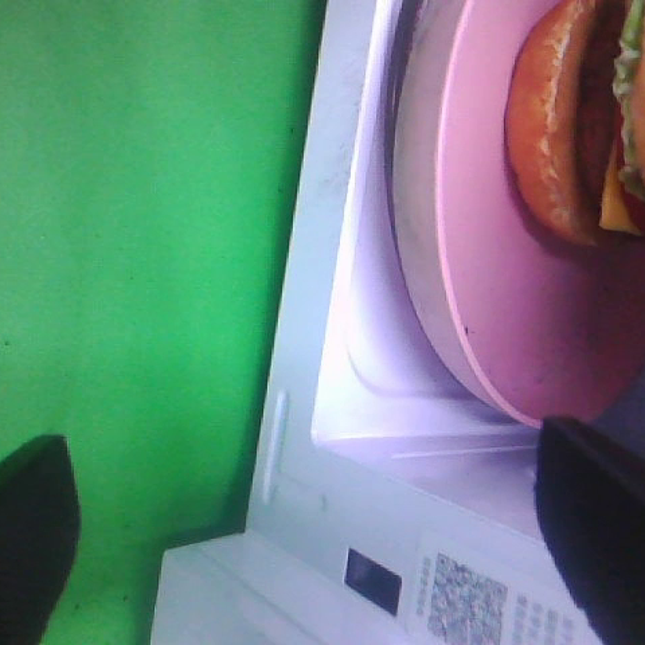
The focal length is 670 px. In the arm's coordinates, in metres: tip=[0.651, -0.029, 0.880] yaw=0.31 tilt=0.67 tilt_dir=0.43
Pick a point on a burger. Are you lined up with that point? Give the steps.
Burger: at (617, 104)
Spot straight below the gripper: (36, 301)
Gap right in the picture ≈ 0.177 m
Gap up in the picture ≈ 0.064 m
Picture right, in the arm's axes = (cos(yaw), sin(yaw)) = (cos(0.31), sin(0.31)) = (0.952, 0.305)
Picture up, in the arm's axes = (-sin(yaw), cos(yaw)) = (-0.305, 0.952)
Move = gap right × picture right + gap up × picture up = 0.177 × (0.952, 0.305) + 0.064 × (-0.305, 0.952) = (0.149, 0.115) m
Goal = tip + move = (0.651, -0.029) + (0.149, 0.115) = (0.800, 0.086) m
Distance to move = √(0.149² + 0.115²) = 0.188 m
Lined up (within 0.02 m)? 0.188 ≥ 0.02, so no
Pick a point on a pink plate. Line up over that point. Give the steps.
Pink plate: at (546, 323)
Spot straight below the gripper: (36, 301)
Gap right in the picture ≈ 0.204 m
Gap up in the picture ≈ -0.031 m
Picture right, in the arm's axes = (cos(yaw), sin(yaw)) = (cos(0.31), sin(0.31)) = (0.952, 0.305)
Picture up, in the arm's axes = (-sin(yaw), cos(yaw)) = (-0.305, 0.952)
Move = gap right × picture right + gap up × picture up = 0.204 × (0.952, 0.305) + (-0.031) × (-0.305, 0.952) = (0.204, 0.033) m
Goal = tip + move = (0.651, -0.029) + (0.204, 0.033) = (0.855, 0.004) m
Distance to move = √(0.204² + 0.033²) = 0.207 m
Lined up already (within 0.02 m)? 0.207 ≥ 0.02, so no
